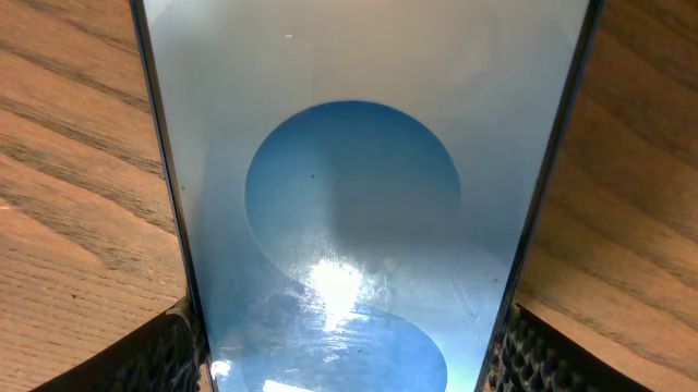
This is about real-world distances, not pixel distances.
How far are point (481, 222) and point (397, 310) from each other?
0.101 ft

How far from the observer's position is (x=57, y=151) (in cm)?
7.7

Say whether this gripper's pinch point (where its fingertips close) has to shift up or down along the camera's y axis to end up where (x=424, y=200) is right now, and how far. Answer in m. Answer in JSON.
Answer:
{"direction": "up", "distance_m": 0.033}

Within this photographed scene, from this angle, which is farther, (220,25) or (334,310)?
(334,310)

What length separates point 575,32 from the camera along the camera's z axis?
2.59 inches

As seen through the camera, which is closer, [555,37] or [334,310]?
[555,37]

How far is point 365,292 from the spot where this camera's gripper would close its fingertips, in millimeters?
13

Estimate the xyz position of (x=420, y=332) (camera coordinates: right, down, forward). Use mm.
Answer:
(18, 36, 93)

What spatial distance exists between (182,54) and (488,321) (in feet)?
0.31

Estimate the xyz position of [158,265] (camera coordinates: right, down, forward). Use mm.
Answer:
(-50, 18, 90)

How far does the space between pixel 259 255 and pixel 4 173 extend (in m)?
0.06

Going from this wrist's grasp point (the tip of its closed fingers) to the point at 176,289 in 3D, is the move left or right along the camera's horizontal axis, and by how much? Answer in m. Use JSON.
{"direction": "left", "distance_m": 0.046}

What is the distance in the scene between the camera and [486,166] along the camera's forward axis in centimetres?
7.6

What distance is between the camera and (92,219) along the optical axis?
0.278ft

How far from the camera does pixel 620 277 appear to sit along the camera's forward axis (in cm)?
9.1

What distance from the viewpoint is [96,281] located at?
3.67 inches

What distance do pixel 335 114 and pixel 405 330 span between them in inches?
2.31

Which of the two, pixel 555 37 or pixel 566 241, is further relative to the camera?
pixel 566 241

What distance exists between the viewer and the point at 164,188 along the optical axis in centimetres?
8.1

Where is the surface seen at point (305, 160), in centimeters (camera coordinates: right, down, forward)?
(-1.0, -0.8, 7.5)

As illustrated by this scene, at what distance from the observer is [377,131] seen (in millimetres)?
72

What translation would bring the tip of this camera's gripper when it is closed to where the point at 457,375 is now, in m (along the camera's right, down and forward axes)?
(0.031, 0.017, 0.004)

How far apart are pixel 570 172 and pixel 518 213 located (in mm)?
14

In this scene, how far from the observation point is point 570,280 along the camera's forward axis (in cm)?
9.1
